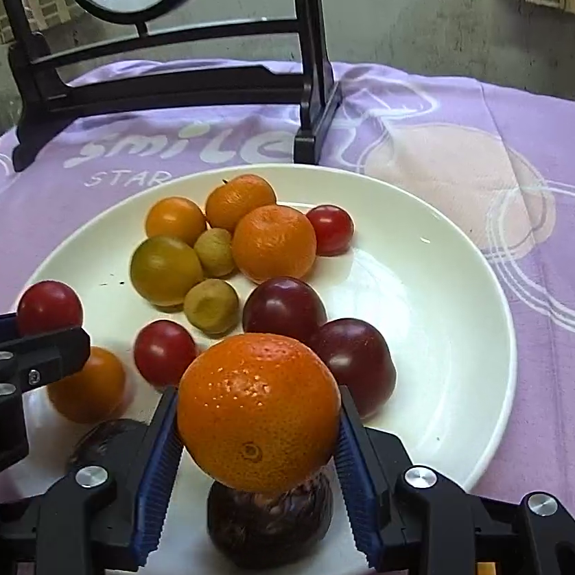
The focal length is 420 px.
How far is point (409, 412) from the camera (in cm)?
17.0
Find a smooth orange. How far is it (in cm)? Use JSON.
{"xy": [256, 397], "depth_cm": 9.3}
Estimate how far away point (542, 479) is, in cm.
14.0
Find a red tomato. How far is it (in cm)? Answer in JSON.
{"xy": [47, 304], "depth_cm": 15.4}
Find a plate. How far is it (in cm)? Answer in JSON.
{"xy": [413, 276], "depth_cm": 22.1}
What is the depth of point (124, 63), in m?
0.574
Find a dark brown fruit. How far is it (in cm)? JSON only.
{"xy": [256, 530], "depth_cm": 11.9}
